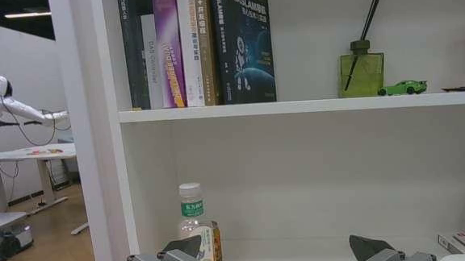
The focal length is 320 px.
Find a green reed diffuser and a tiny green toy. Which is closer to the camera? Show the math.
Green reed diffuser: at (361, 68), depth ≈ 64.0 cm
Tiny green toy: at (403, 88), depth ≈ 48.7 cm
Compare the depths: 48.7 < 64.0
Answer: tiny green toy
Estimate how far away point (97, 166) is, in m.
0.771
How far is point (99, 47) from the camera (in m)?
0.430
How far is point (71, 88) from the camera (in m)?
0.703
